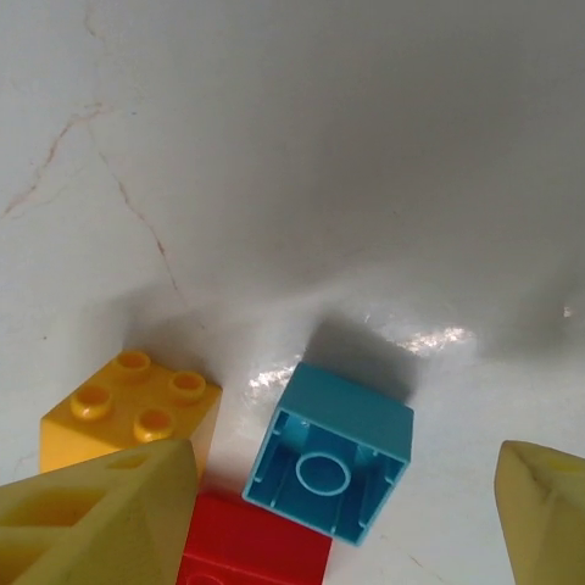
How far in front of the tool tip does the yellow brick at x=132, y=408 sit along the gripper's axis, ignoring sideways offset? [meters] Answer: 0.022 meters
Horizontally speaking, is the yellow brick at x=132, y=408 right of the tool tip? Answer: no
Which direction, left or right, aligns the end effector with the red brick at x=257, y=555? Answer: left
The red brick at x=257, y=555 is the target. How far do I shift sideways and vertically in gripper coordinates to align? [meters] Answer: 0.024 meters to the left, then 0.052 meters down
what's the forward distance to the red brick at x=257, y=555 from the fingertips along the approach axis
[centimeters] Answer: 1.6 centimeters
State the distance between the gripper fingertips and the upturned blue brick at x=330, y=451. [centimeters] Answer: 1.5 centimeters
